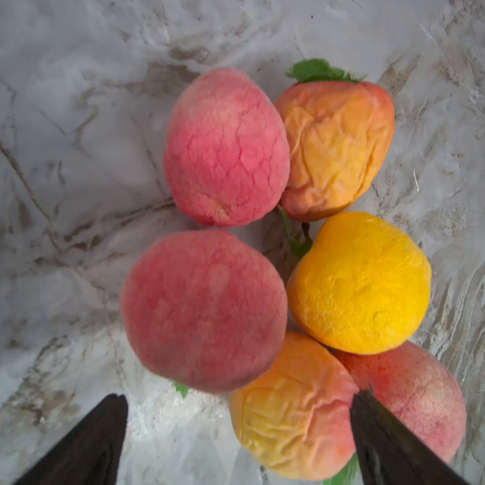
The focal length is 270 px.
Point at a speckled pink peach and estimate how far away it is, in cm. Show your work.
Position in the image: (225, 160)
Endpoints: (165, 147), (288, 147)
Apparent span = 288 - 165 = 123 px
Actual span ≈ 5.0 cm
Depth = focal length × actual span / apparent span = 270 × 5.0 / 123 = 11.0 cm
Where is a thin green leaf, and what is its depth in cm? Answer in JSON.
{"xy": [312, 69], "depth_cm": 14.1}
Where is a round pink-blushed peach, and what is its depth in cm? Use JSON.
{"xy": [417, 388], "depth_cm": 13.5}
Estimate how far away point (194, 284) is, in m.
0.098
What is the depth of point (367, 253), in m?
0.124
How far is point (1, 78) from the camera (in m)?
0.125
